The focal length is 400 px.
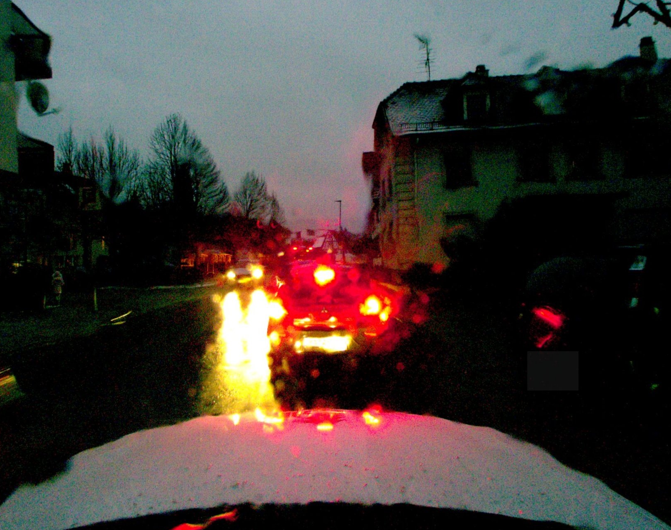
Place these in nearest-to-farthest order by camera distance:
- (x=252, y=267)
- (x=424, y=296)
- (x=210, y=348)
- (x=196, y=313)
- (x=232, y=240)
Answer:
(x=210, y=348), (x=196, y=313), (x=424, y=296), (x=252, y=267), (x=232, y=240)

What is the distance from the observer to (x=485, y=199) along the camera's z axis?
17321 mm

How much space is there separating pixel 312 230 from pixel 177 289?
1717 inches

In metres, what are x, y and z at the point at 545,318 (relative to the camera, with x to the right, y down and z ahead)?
(1.97, 0.49, 3.95)

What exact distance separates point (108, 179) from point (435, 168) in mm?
12627

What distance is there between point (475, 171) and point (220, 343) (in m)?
13.8

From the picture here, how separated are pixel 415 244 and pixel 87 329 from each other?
41.3 ft

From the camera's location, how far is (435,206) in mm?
17324

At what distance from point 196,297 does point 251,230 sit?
3189 cm

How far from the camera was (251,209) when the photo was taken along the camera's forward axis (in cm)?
4817

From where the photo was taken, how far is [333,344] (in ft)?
17.1

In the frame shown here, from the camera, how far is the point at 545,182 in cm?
1728

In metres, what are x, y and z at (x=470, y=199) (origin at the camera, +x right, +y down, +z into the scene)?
(5.64, -2.71, 17.32)

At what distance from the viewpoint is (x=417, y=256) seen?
17.3 m

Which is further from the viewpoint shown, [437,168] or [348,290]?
[437,168]

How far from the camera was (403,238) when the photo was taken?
1733cm

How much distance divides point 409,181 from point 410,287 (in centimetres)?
484

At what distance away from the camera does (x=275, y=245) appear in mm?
72390

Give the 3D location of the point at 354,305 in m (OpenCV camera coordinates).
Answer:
(0.25, 0.53, 5.42)

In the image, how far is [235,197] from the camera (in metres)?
48.7

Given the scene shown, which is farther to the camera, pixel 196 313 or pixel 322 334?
pixel 196 313

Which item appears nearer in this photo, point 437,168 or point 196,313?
point 196,313

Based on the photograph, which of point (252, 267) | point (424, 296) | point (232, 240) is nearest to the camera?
point (424, 296)
